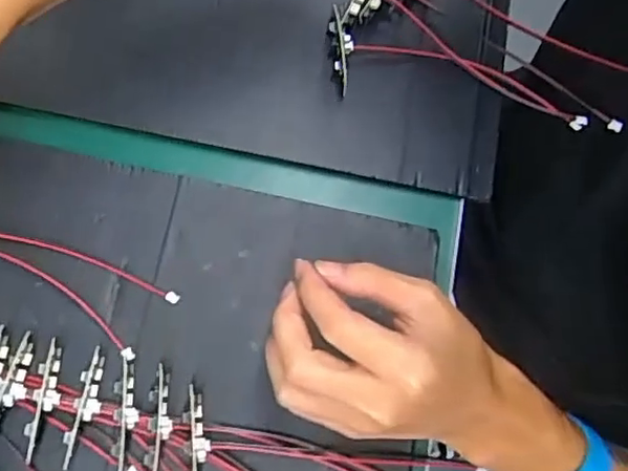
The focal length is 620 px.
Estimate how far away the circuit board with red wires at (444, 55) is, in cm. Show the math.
Edge pixels: (334, 69), (587, 118)
Physical span ~ 17.3 cm
Span in the image = sqrt((587 - 334)**2 + (118 - 69)**2) = 258 px
Depth = focal length * physical span / span in the image = 620 * 17.3 / 258 = 41.6 cm
